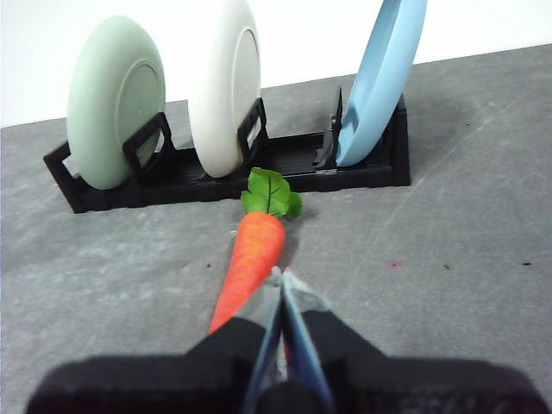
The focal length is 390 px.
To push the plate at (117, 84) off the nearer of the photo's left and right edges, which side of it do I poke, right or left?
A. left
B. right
B
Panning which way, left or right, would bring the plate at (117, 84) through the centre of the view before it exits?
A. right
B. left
B
